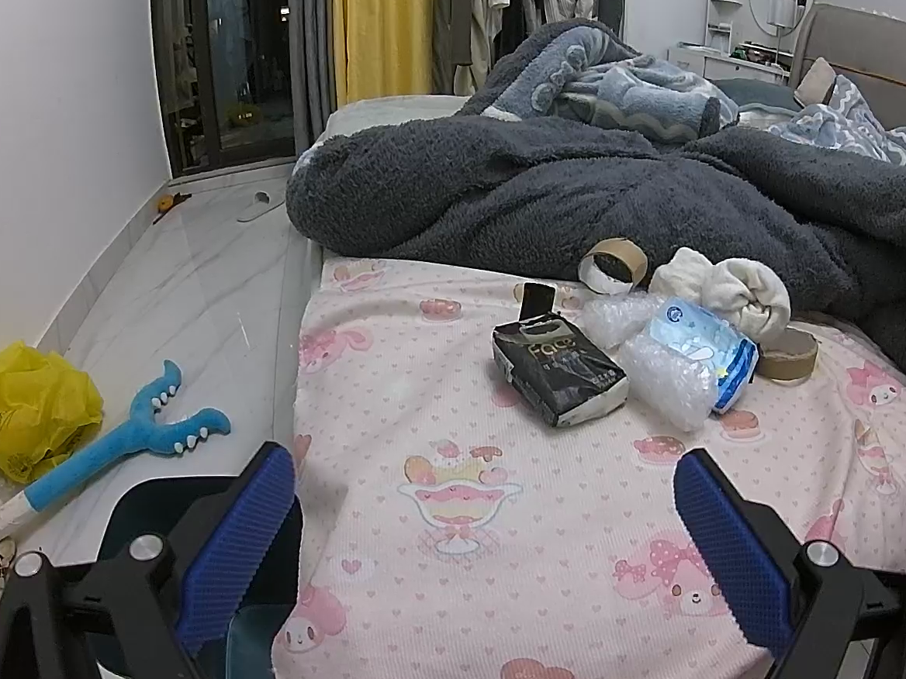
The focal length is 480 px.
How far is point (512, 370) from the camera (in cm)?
25.9
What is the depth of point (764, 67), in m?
1.662
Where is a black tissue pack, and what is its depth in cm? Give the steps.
Position in the image: (568, 380)
Opposite edges: (518, 321), (599, 416)
Size in pixels = √((599 - 518)² + (416 - 321)²) = 125 px
Actual size ≈ 7.1 cm
Depth = focal length · actual size / size in pixels = 480 · 7.1 / 125 = 27.3 cm
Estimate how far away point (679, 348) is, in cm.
28.6
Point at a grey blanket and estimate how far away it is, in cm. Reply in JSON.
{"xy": [870, 244], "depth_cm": 32.8}
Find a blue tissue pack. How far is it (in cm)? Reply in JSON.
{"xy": [685, 328], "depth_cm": 29.3}
